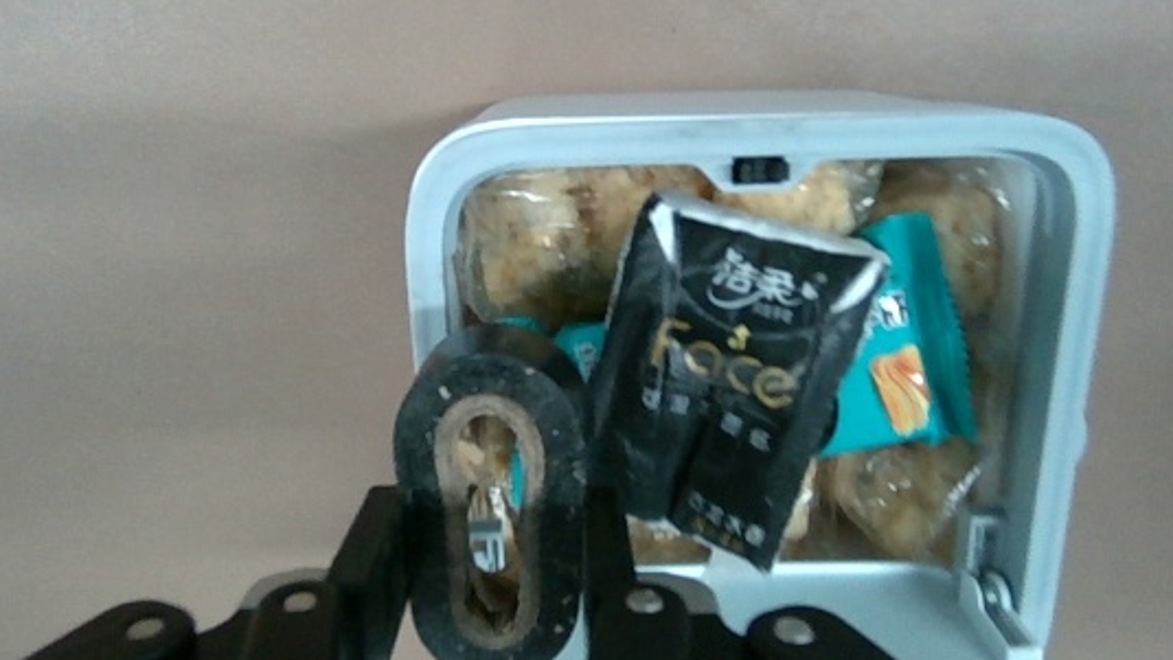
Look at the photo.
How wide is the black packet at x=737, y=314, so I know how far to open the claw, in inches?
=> Around 2.0 in across.
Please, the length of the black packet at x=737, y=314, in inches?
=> Estimated 2.9 in.
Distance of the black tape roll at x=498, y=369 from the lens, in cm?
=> The black tape roll at x=498, y=369 sits about 14.9 cm away.
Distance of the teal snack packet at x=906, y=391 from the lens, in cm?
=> It's 19.5 cm away.
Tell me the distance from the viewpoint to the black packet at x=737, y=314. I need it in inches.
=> The black packet at x=737, y=314 sits about 7.3 in away.
